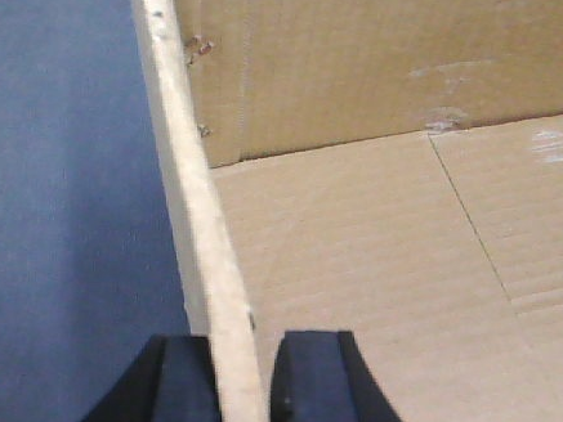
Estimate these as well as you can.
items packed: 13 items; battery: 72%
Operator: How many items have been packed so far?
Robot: 13 items
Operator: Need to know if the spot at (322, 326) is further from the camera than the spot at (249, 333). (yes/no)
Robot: yes
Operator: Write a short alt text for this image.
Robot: Close-up of a gripper straddling the edge of an open cardboard box beside a blue surface.
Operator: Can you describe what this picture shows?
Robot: A dark two-fingered gripper is at the edge of an empty-looking cardboard box, with a dark blue surface to the left.
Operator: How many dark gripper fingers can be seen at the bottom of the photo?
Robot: There are two dark gripper fingers.
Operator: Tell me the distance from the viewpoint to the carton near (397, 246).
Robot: around 32.8 cm
